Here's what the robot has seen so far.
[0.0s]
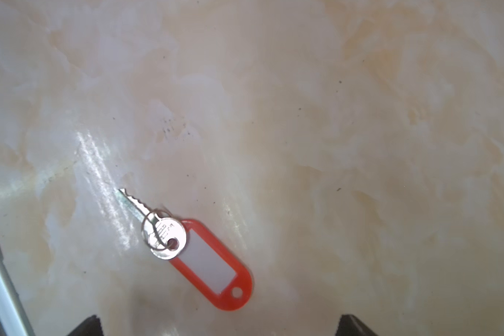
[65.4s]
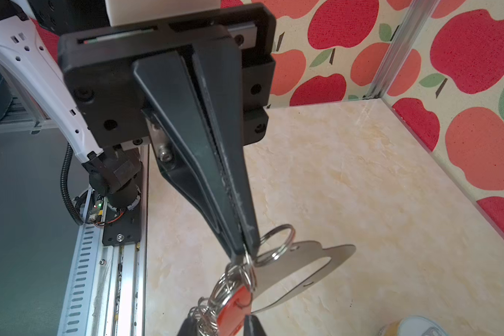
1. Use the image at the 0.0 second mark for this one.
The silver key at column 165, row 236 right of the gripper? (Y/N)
N
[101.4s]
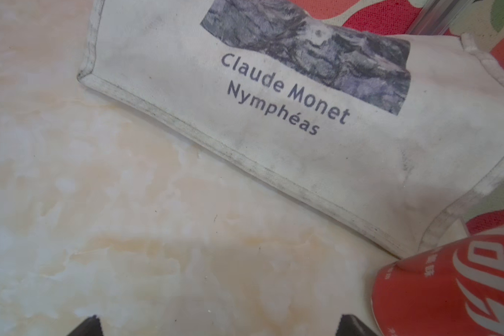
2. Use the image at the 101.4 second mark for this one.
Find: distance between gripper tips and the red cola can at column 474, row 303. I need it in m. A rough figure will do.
0.13 meters
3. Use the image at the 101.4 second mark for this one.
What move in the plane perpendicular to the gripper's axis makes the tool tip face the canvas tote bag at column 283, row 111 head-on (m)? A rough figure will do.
Right 0.05 meters and up 0.05 meters
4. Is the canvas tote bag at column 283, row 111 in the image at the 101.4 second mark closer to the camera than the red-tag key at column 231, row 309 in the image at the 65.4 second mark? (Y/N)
N
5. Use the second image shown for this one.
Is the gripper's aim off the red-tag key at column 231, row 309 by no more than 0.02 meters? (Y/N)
Y
